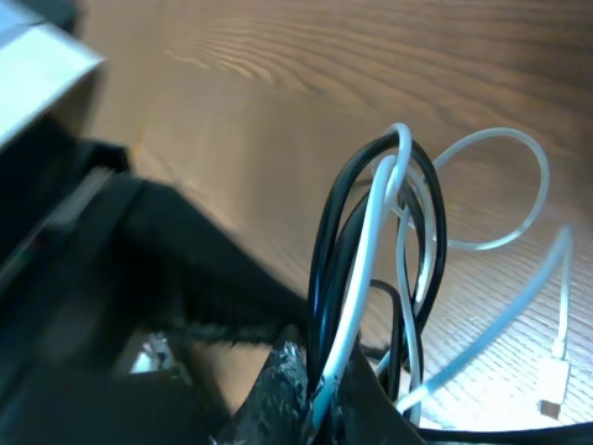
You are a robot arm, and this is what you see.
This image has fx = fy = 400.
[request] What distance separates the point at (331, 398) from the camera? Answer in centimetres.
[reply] 6.7
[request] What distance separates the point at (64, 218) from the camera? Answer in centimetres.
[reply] 11.0
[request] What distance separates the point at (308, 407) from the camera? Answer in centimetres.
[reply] 6.5
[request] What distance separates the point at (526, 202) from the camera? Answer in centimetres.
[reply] 23.8
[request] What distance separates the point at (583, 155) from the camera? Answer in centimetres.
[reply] 21.7
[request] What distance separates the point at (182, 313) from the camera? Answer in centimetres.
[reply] 13.9
